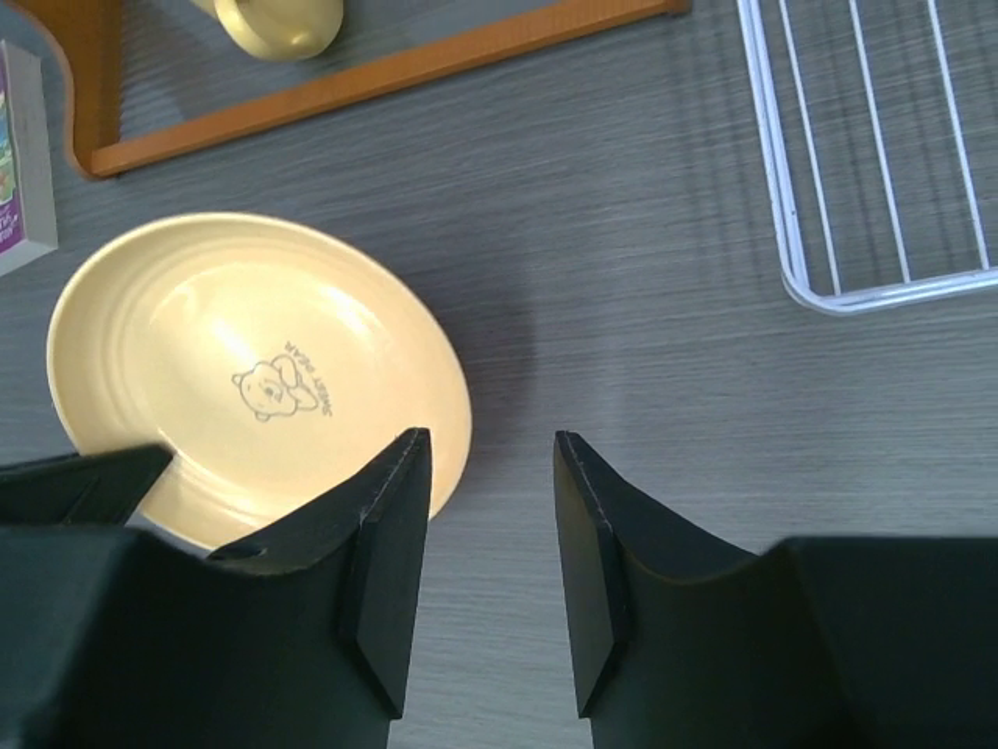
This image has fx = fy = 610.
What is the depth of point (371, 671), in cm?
8.4
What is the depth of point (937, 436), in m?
0.285
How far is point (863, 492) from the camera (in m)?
0.295
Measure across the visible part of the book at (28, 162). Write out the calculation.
Real span ≈ 19.9 cm
Edges: (28, 53), (28, 261)
Span in pixels = 261 − 53 = 208 px
